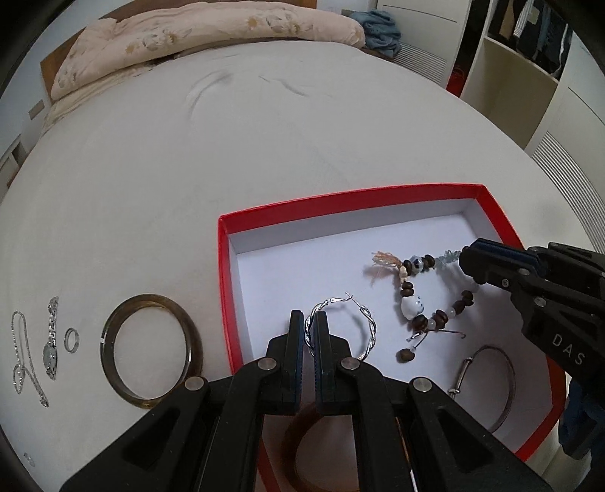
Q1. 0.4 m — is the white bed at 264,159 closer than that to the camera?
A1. Yes.

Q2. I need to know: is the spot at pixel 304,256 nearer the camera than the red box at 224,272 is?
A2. No.

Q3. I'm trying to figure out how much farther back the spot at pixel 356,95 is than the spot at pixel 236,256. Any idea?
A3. 0.169 m.

